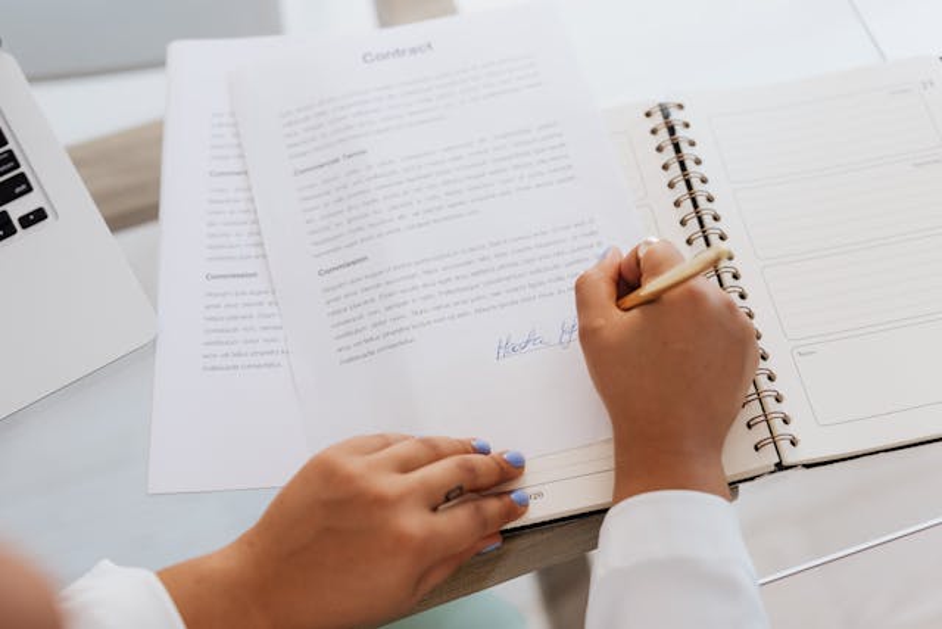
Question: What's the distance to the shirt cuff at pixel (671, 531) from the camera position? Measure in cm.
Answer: The depth is 65.2 centimetres.

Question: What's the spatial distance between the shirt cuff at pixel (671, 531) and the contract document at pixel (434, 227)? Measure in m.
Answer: Close to 0.219 metres.

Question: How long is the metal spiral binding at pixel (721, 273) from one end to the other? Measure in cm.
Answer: Roughly 21.5 centimetres at its longest.

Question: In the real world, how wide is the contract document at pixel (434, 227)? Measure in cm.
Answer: Maybe 20.9 centimetres.

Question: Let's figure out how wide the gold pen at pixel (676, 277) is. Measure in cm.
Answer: Around 0.9 centimetres across.

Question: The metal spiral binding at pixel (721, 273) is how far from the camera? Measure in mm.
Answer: That's 709 millimetres.

